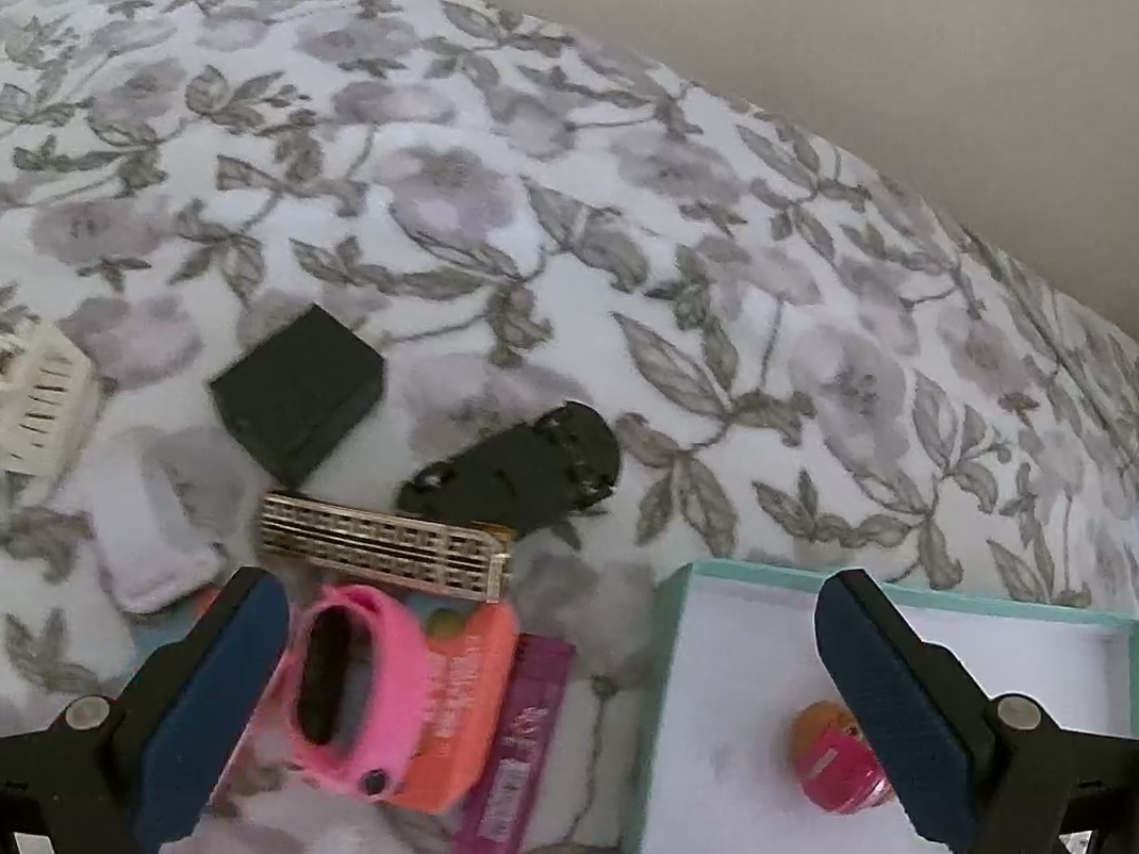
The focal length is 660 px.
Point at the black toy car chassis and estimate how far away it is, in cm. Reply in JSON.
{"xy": [514, 475], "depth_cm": 20.4}
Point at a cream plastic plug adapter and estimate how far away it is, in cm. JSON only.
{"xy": [25, 395], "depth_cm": 17.2}
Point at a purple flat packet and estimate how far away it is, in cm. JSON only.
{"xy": [520, 752], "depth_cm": 17.5}
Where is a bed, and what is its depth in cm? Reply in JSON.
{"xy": [445, 193], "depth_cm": 27.7}
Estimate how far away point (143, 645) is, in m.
0.172
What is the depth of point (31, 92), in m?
0.281
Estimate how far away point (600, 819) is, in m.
0.177
